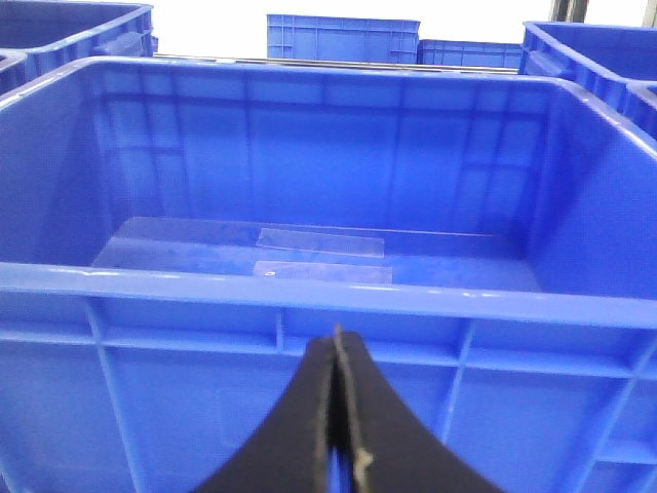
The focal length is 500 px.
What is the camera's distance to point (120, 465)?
0.238 m

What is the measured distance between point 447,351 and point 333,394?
0.114 m

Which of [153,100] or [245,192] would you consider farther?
[245,192]

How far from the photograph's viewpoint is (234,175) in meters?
0.495

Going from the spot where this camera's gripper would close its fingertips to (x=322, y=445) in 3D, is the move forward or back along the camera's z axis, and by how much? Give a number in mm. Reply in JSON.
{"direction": "back", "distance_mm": 44}

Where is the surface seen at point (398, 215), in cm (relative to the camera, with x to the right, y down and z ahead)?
(7.4, -2.0, 51.0)

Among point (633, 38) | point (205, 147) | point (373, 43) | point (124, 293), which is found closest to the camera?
point (124, 293)

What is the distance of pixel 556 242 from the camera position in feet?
1.389

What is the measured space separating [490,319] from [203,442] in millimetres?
137

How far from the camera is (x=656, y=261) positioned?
0.294m

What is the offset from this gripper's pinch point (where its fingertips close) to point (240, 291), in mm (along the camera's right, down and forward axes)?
(-33, -12, 62)

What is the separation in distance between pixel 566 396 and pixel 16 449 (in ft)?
0.797

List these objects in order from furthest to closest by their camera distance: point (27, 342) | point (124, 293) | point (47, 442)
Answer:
point (47, 442) > point (27, 342) > point (124, 293)

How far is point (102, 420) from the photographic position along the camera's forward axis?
221 millimetres

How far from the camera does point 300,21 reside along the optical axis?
1410 mm

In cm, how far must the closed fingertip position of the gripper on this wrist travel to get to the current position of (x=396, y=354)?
8.0

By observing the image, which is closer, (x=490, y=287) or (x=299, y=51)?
(x=490, y=287)

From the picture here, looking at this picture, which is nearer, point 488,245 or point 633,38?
point 488,245

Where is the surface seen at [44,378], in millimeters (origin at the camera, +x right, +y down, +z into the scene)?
(-114, 59, 208)

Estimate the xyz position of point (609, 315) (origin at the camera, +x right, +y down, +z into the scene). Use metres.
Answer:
(0.096, 0.028, 0.173)

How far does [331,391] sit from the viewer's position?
0.089 meters

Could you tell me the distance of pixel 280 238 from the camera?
50.0cm

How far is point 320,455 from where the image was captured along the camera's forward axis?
0.070 metres

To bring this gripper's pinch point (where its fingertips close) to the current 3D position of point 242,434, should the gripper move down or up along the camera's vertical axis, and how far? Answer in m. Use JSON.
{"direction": "down", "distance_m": 0.056}

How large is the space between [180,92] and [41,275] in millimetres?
310

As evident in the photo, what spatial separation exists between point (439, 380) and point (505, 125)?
1.058 ft

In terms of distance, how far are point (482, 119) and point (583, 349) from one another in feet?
1.006
